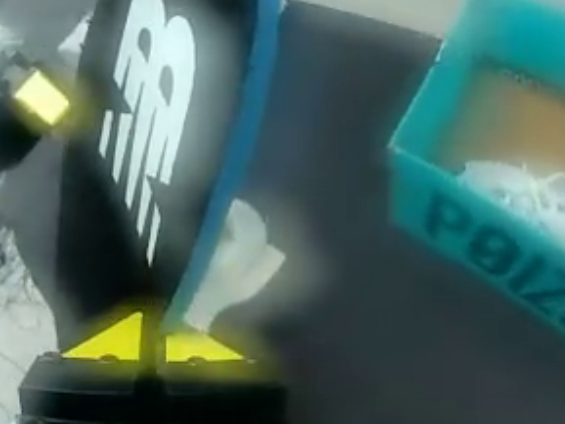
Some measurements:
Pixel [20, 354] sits 138 cm from the camera.
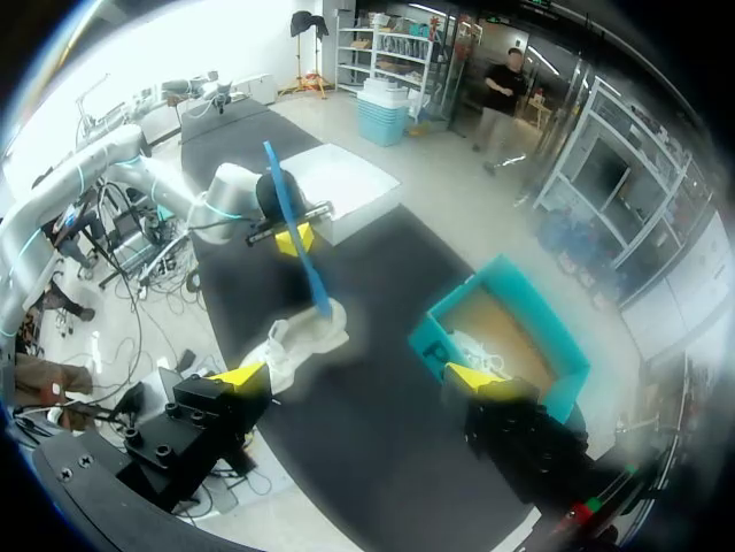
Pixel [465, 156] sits 261 cm from the camera.
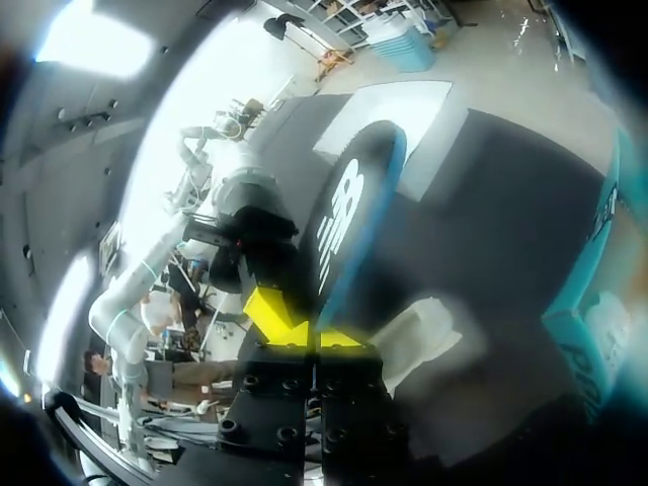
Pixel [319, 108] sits 101 cm from the camera.
